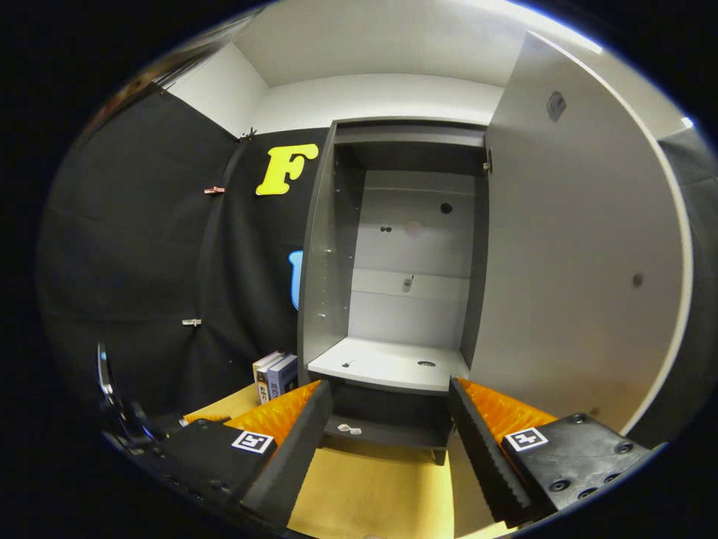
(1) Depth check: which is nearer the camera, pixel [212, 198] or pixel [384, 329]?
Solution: pixel [384, 329]
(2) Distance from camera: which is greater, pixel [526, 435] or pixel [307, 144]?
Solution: pixel [307, 144]
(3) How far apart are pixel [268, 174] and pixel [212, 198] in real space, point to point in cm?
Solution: 32.3 cm
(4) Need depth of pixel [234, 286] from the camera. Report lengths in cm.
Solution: 93.5 cm
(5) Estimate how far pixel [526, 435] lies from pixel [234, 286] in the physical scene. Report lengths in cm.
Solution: 106.8 cm
